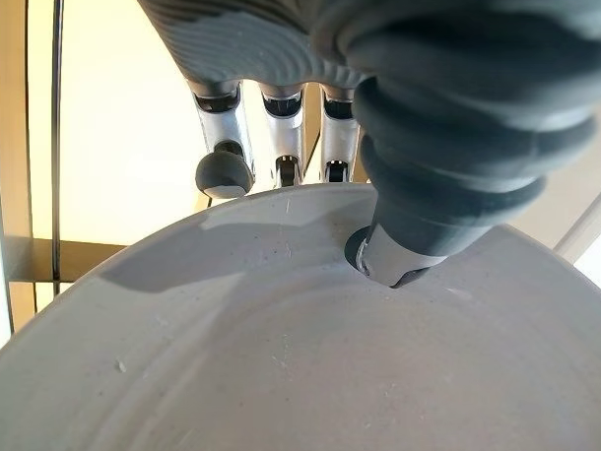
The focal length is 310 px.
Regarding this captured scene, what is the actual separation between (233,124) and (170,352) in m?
0.087

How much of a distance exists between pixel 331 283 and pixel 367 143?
5.9 cm

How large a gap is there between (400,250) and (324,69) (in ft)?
0.178

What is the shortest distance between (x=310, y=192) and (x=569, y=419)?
125 millimetres

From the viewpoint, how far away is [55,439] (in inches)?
3.02

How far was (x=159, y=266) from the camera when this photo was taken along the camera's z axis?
0.320 feet

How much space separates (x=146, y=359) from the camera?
0.318ft

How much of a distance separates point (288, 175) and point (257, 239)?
6.7cm

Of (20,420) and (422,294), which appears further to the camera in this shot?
(422,294)

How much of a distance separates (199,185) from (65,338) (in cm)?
6.2

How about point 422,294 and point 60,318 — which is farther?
point 422,294

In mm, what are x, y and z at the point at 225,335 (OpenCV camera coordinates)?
(-27, 39, 108)

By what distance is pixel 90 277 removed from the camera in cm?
8.9

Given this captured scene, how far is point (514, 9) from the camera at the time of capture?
0.040m

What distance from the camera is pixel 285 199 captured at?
0.342ft

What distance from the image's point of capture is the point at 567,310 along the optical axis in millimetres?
117

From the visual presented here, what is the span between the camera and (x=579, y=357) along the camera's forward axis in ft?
0.369

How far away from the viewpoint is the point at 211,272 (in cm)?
10.4

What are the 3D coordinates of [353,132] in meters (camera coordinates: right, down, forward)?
(0.025, -0.043, 0.146)

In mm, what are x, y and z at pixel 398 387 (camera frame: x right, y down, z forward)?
(35, 57, 106)

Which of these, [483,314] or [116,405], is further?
[483,314]
